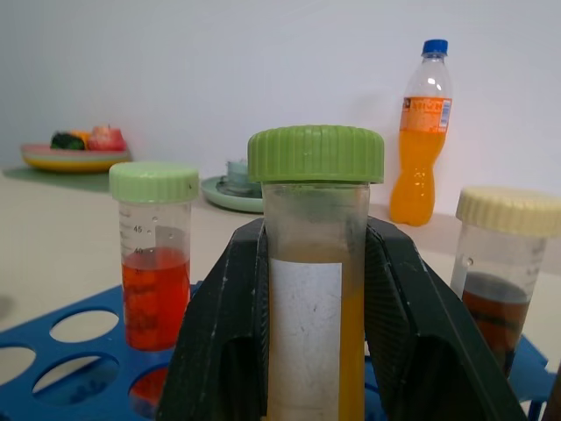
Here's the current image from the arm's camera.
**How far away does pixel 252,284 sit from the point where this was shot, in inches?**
2.7 inches

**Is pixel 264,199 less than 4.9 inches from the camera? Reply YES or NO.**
YES

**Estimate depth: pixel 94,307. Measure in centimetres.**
17.1 centimetres

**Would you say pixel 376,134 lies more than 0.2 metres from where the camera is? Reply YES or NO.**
NO

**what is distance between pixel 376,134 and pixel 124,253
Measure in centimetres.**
10.7 centimetres

